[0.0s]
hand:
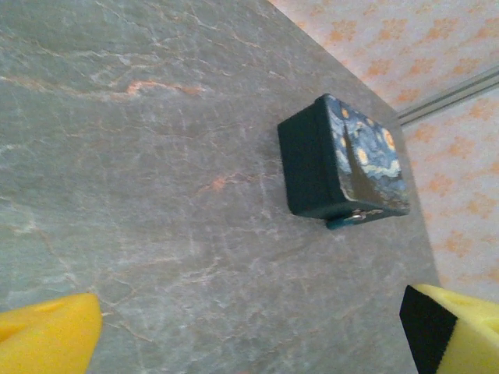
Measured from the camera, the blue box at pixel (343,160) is 325mm away.
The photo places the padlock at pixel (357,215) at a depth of 377mm.
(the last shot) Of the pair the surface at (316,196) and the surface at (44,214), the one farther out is the surface at (316,196).
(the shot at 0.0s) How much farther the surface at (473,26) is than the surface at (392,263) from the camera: 77mm.
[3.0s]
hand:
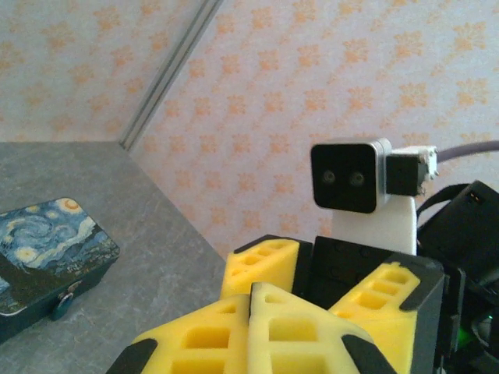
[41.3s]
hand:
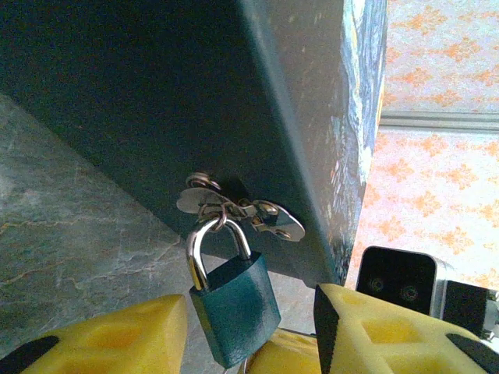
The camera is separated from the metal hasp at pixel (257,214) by 86mm.
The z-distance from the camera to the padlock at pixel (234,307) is 88mm.
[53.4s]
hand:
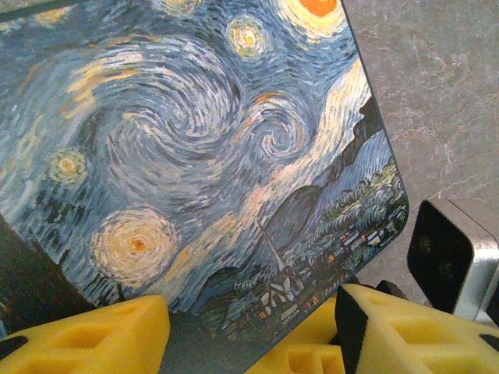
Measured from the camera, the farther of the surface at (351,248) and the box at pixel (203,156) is the surface at (351,248).
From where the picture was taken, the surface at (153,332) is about 82mm away.
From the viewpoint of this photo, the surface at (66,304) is 83mm away.
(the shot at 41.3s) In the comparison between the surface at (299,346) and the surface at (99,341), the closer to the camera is the surface at (99,341).
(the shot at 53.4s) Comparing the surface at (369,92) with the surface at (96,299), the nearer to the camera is the surface at (96,299).
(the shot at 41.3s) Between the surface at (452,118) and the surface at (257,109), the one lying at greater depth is the surface at (452,118).
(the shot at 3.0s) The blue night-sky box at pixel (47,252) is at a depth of 388mm.
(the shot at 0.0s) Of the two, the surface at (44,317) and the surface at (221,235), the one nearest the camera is the surface at (44,317).
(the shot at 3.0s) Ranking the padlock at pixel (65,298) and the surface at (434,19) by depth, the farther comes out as the surface at (434,19).
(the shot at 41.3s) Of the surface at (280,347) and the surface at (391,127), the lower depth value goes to the surface at (280,347).
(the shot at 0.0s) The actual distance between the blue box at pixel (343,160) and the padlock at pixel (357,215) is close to 88mm.
